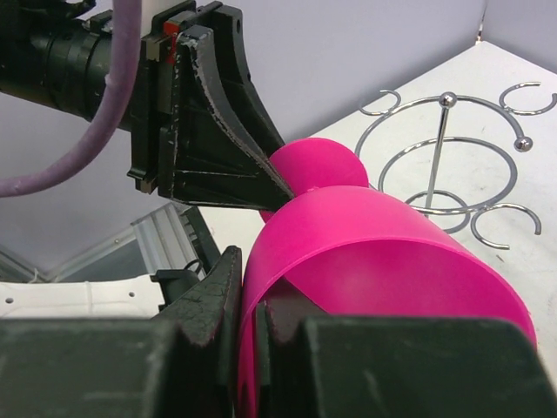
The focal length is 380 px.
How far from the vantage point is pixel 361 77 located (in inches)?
29.87

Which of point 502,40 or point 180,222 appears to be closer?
point 180,222

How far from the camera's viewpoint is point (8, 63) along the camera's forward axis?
0.656 feet

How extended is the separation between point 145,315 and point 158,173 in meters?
0.253

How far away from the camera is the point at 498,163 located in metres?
0.638

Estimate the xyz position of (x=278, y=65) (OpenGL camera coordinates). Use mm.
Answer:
(0, 247, -650)

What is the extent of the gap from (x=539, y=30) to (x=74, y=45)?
0.818 metres

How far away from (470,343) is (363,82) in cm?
79.5

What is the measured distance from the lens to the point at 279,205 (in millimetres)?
236

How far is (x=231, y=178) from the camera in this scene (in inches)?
8.88

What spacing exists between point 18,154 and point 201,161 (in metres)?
0.471

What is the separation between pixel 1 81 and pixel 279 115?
0.551 m

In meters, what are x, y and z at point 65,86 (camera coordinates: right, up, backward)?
(-0.119, 0.068, -0.201)

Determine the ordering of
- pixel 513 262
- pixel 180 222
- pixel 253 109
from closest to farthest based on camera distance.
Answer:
pixel 253 109
pixel 513 262
pixel 180 222

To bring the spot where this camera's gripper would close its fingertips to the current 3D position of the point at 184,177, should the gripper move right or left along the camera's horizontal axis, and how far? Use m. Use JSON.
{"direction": "left", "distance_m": 0.043}

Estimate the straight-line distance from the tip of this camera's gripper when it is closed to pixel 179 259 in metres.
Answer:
0.543

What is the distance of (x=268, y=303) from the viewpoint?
8.9cm

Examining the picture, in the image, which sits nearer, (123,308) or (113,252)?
(123,308)

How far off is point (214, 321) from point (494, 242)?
0.584 m

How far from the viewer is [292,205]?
0.144 metres

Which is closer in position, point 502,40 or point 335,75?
point 335,75

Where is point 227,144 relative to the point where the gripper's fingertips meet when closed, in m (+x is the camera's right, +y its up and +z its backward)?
(-0.016, 0.054, -0.062)

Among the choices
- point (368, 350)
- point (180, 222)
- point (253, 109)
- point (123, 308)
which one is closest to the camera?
point (368, 350)

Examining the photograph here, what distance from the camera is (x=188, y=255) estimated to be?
662 millimetres

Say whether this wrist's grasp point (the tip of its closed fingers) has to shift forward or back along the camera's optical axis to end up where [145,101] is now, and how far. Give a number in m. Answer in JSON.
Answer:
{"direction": "forward", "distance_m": 0.039}

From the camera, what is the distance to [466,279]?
126mm

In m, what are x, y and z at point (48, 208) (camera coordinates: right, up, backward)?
(-0.396, 0.001, -0.620)
